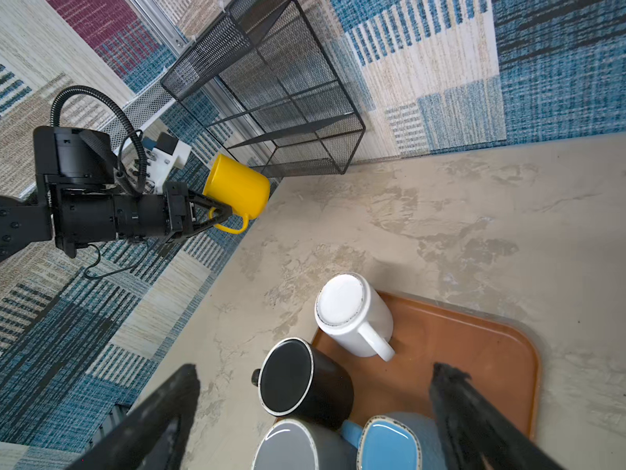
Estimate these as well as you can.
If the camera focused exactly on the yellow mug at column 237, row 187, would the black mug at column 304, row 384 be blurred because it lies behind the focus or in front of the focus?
in front of the focus

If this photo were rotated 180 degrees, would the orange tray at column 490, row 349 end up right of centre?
no

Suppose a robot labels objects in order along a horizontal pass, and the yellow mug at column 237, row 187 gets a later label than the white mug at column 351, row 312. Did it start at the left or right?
right

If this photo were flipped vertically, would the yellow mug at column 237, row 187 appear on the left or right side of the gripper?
left

